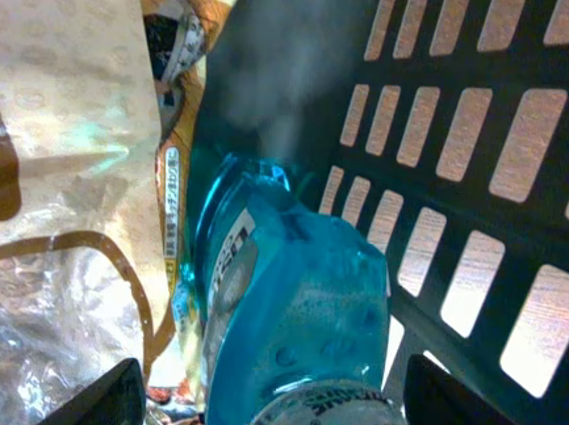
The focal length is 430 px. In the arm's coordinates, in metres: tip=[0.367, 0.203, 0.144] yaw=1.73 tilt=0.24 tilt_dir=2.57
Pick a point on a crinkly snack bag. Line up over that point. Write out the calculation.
Crinkly snack bag: at (15, 242)
Spot straight below the gripper: (272, 379)
Error right in the image ≈ -0.074 m
Error up in the image ≈ 0.016 m
Image right, in the arm's axes = (cos(yaw), sin(yaw)) = (cos(1.73), sin(1.73)) = (-0.159, 0.987)
Image up, in the arm's axes = (-sin(yaw), cos(yaw)) = (-0.987, -0.159)
Move = error right · image right + error up · image up = -0.074 · (-0.159, 0.987) + 0.016 · (-0.987, -0.159) = (-0.004, -0.076) m
New position = tip + move = (0.367, 0.203) + (-0.004, -0.076) = (0.363, 0.127) m
Length of the move = √((-0.004)² + (-0.076)²) = 0.076 m
Lined up to begin with (within 0.02 m)? 0.076 ≥ 0.02, so no
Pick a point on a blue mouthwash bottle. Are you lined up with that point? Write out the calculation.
Blue mouthwash bottle: at (289, 294)
Spot straight below the gripper: (272, 379)
Error right in the image ≈ 0.003 m
Error up in the image ≈ 0.023 m
Image right, in the arm's axes = (cos(yaw), sin(yaw)) = (cos(1.73), sin(1.73)) = (-0.159, 0.987)
Image up, in the arm's axes = (-sin(yaw), cos(yaw)) = (-0.987, -0.159)
Move = error right · image right + error up · image up = 0.003 · (-0.159, 0.987) + 0.023 · (-0.987, -0.159) = (-0.023, -0.001) m
New position = tip + move = (0.367, 0.203) + (-0.023, -0.001) = (0.344, 0.202) m
Length of the move = √((-0.023)² + (-0.001)²) = 0.023 m
Lined up (within 0.02 m)? 0.023 ≥ 0.02, so no
